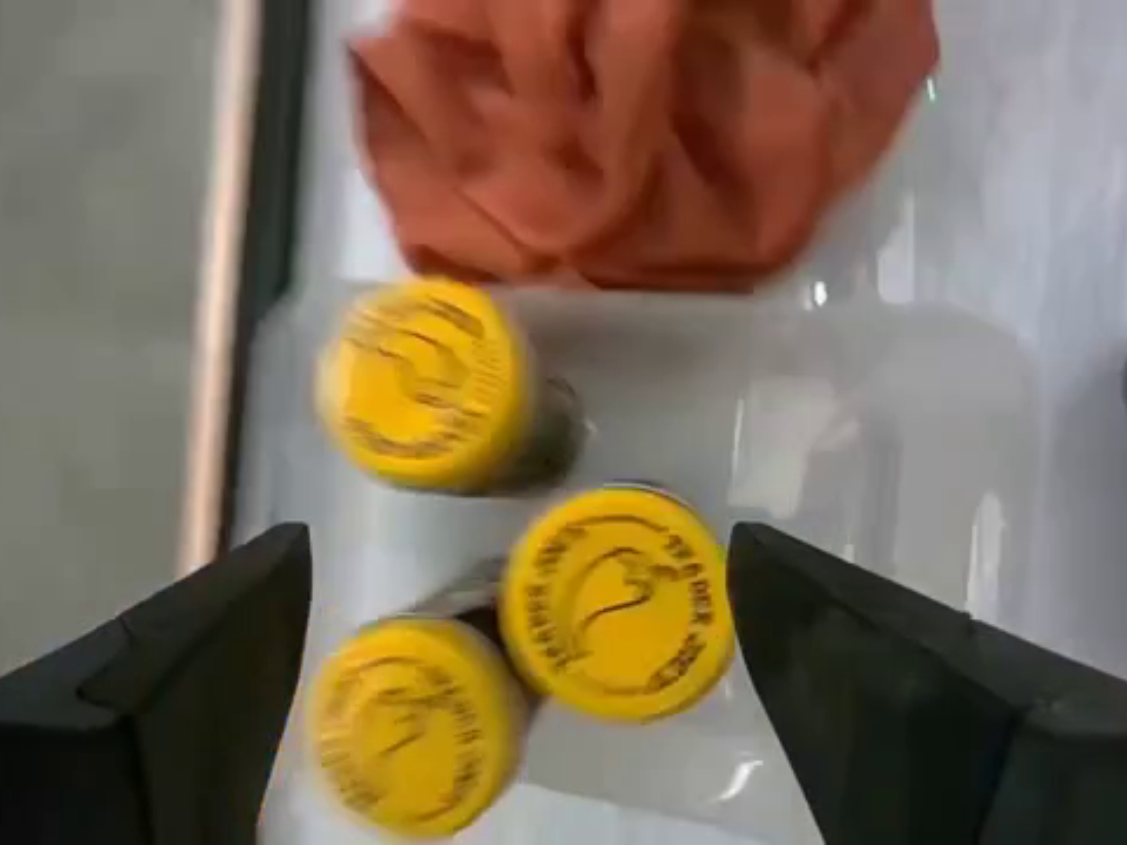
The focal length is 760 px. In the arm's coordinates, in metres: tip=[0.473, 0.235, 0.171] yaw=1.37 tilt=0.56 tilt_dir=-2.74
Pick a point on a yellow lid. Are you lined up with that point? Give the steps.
Yellow lid: at (618, 623)
Spot straight below the gripper: (589, 547)
Gap right in the image ≈ 0.006 m
Gap up in the image ≈ -0.015 m
Image right, in the arm's axes = (cos(yaw), sin(yaw)) = (cos(1.37), sin(1.37)) = (0.199, 0.980)
Image up, in the arm's axes = (-sin(yaw), cos(yaw)) = (-0.980, 0.199)
Move = gap right × image right + gap up × image up = 0.006 × (0.199, 0.980) + (-0.015) × (-0.980, 0.199) = (0.016, 0.003) m
Target = tip + move = (0.473, 0.235) + (0.016, 0.003) = (0.489, 0.238) m
Length of the move = √(0.016² + 0.003²) = 0.016 m
Lined up (within 0.02 m)? 0.016 < 0.02, so yes
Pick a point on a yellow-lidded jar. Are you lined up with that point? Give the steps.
Yellow-lidded jar: at (444, 411)
Spot straight below the gripper: (589, 547)
Gap right in the image ≈ -0.029 m
Gap up in the image ≈ 0.029 m
Image right, in the arm's axes = (cos(yaw), sin(yaw)) = (cos(1.37), sin(1.37)) = (0.199, 0.980)
Image up, in the arm's axes = (-sin(yaw), cos(yaw)) = (-0.980, 0.199)
Move = gap right × image right + gap up × image up = -0.029 × (0.199, 0.980) + 0.029 × (-0.980, 0.199) = (-0.034, -0.023) m
Target = tip + move = (0.473, 0.235) + (-0.034, -0.023) = (0.439, 0.212) m
Length of the move = √((-0.034)² + (-0.023)²) = 0.041 m
Lined up (within 0.02 m)? 0.041 ≥ 0.02, so no
